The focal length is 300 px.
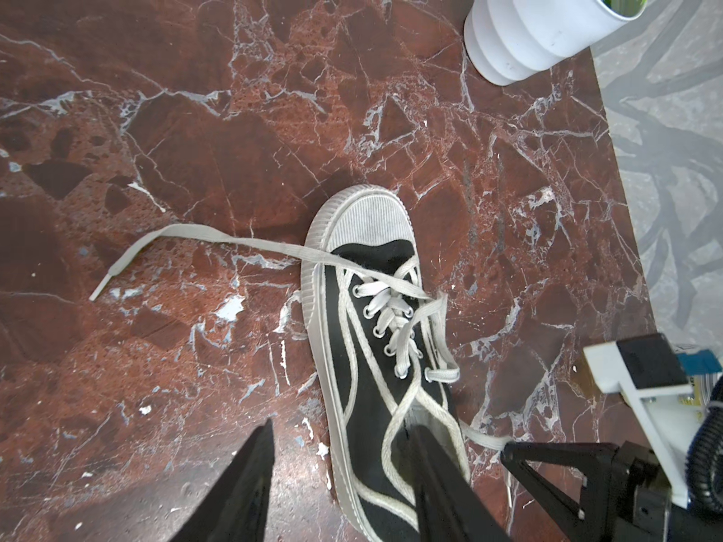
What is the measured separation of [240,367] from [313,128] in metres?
0.19

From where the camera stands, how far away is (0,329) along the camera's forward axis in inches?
6.28

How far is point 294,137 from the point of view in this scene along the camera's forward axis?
252mm

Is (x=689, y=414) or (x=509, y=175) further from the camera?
(x=509, y=175)

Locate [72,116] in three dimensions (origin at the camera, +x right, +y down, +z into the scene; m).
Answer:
(-0.188, -0.094, 0.184)

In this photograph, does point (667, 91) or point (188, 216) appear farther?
point (667, 91)

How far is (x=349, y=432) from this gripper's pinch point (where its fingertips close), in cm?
11.5

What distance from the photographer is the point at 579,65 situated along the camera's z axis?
457 millimetres

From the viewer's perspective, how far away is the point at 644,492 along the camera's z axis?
0.598 feet

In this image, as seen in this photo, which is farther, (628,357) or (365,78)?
(365,78)

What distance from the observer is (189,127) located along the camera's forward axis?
0.21 metres

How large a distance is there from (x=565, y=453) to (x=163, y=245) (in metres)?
0.32

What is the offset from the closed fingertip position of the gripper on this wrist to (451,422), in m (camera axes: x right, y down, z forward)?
(0.064, 0.040, 0.107)

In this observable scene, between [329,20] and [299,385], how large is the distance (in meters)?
0.30

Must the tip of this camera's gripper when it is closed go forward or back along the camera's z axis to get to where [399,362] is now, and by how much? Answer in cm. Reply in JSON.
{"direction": "forward", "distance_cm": 9.5}

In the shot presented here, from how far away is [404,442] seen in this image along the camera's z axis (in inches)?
7.92

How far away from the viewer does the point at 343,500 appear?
8.61 inches

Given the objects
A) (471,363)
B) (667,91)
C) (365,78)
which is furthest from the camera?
(667,91)

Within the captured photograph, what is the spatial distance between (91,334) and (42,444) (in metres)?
0.06

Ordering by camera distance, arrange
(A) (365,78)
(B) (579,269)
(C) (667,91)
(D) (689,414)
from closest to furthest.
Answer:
(D) (689,414), (A) (365,78), (B) (579,269), (C) (667,91)

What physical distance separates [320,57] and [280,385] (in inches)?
10.42

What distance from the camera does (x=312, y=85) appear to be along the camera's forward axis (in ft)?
0.87

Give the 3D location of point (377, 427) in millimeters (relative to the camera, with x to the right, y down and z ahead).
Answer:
(9, 91, 191)

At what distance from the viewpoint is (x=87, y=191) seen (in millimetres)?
184

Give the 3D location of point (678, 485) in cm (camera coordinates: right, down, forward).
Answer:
(18.3, 11.7, 19.1)

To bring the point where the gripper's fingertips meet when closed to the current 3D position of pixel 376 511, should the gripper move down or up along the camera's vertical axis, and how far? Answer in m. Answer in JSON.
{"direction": "down", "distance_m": 0.090}

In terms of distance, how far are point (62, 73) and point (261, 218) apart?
0.15 metres
